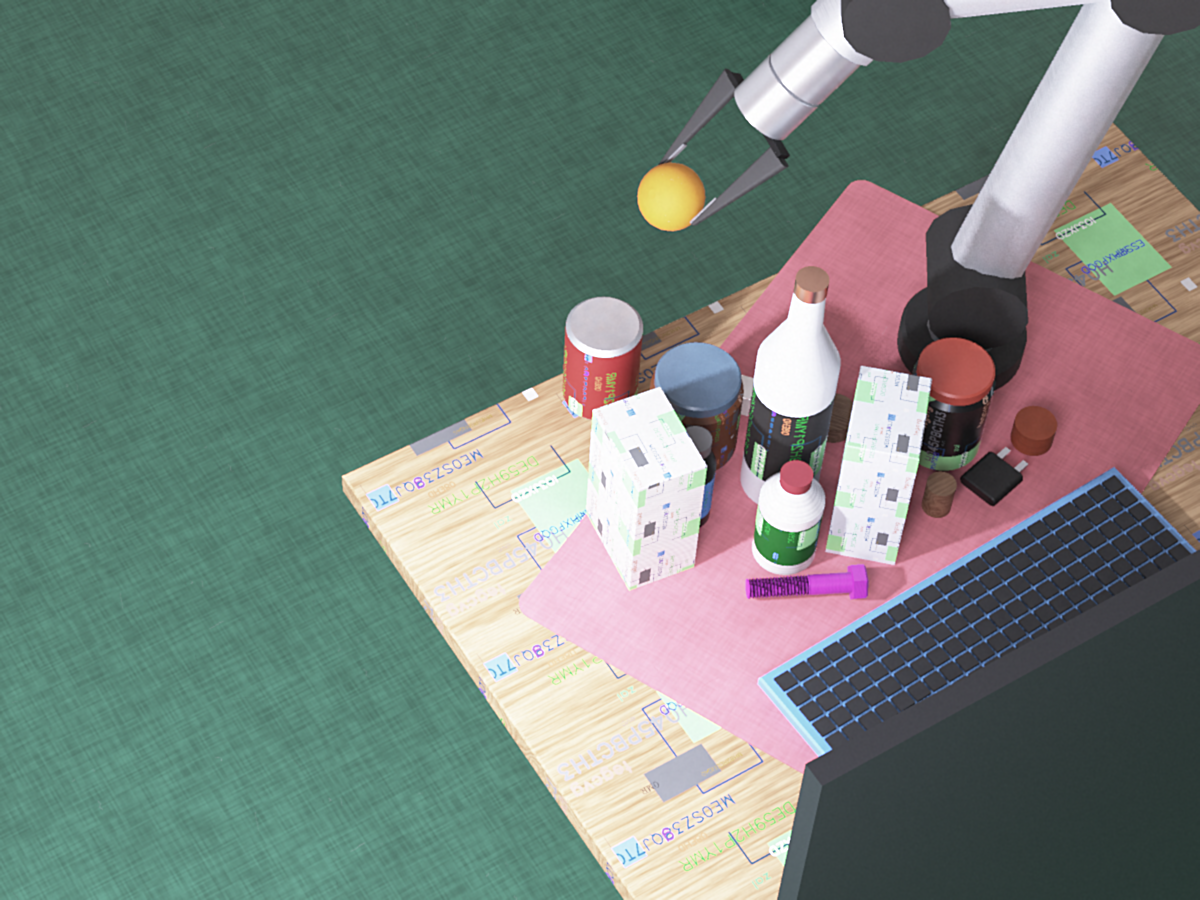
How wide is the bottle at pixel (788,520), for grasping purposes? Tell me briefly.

Around 0.06 m across.

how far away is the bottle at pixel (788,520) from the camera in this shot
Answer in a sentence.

I'd say 2.48 m.

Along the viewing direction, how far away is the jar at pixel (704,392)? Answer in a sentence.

The camera is 2.54 m from the jar at pixel (704,392).

